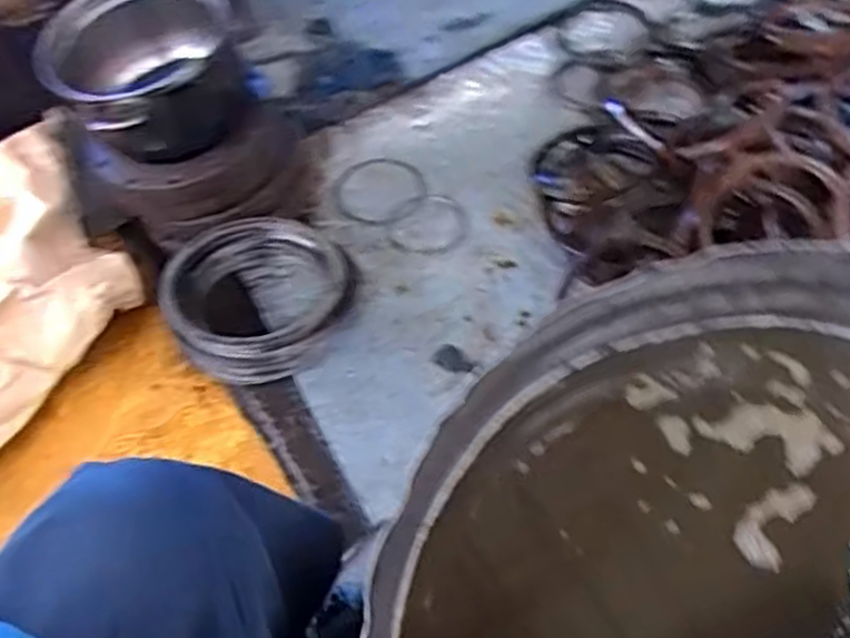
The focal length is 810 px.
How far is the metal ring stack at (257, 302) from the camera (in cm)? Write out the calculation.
Edge pixels: (156, 299), (354, 299)
True size ≈ 25.2 cm
Size in the image = 354 - 156 = 198 px
Depth = focal length × true size / size in the image = 810 × 25.2 / 198 = 103.1 cm
